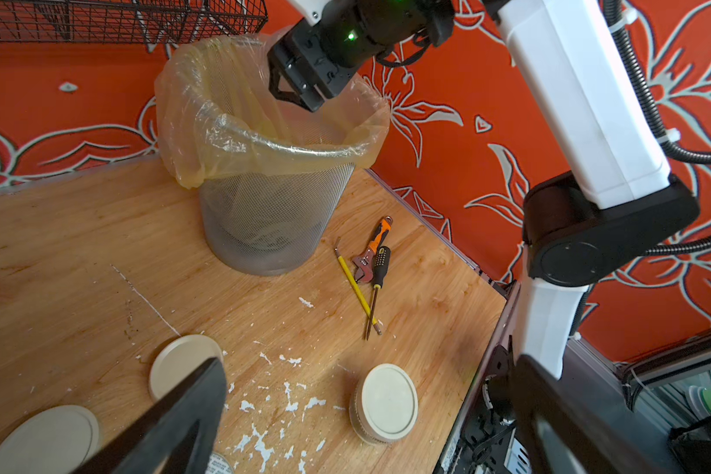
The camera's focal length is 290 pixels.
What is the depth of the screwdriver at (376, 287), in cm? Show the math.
True size ≈ 18.3 cm
Edge pixels: (366, 340), (384, 246)
Size in pixels = √((384 - 366)² + (340 - 246)²) = 96 px
Distance = focal length · true size / size in pixels = 290 · 18.3 / 96 = 55.3 cm
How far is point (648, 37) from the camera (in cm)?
47.4
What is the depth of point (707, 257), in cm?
52.6
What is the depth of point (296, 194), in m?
0.39
